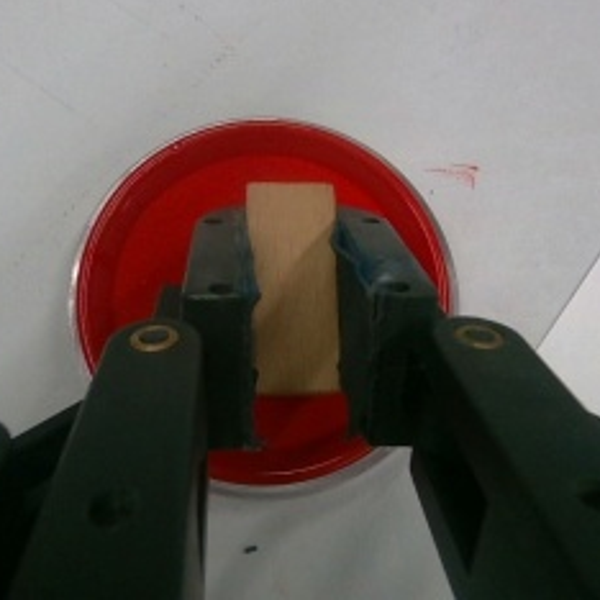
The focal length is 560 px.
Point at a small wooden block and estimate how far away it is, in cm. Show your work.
Position in the image: (293, 260)
Endpoints: (290, 182), (295, 392)
Size in the image = sqrt((295 - 290)^2 + (392 - 182)^2) = 210 px
Real size ≈ 3.4 cm
Depth = focal length * real size / size in the image = 560 * 3.4 / 210 = 9.1 cm
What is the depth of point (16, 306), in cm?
12.6
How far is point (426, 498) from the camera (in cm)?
7.8
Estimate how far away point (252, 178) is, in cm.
12.0
